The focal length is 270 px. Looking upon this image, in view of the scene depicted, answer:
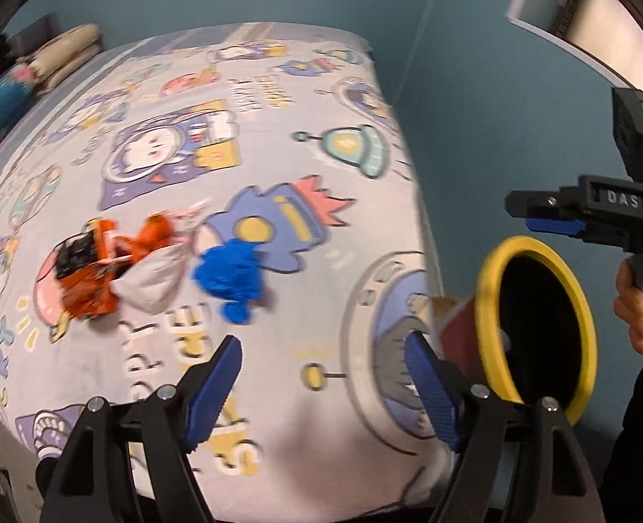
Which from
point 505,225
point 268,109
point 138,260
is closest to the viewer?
point 138,260

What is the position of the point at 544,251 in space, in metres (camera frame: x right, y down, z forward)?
(0.333, -0.017, 0.298)

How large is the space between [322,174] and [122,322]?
0.331 meters

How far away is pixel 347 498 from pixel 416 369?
0.201 metres

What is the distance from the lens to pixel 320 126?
449 mm

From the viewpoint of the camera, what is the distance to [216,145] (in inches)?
15.58

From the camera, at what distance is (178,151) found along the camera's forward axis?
0.382 m

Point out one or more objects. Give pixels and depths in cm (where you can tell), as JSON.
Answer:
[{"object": "orange wrapper", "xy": [88, 269]}, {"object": "cartoon-print bed sheet", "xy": [279, 104], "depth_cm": 47.7}, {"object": "white tied bag", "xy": [153, 278], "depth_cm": 23.7}]

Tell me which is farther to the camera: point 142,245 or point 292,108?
point 292,108

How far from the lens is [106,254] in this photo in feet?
0.769

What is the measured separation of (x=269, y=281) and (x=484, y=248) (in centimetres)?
64.7

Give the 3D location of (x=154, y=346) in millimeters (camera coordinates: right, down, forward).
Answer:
(-173, 86, 227)

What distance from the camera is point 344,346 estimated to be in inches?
10.22

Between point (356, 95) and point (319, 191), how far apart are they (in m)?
0.366

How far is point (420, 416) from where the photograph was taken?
0.770ft

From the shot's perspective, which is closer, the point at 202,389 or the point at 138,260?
the point at 202,389

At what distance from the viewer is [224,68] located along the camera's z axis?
1.875 ft

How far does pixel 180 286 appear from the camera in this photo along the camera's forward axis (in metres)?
0.267
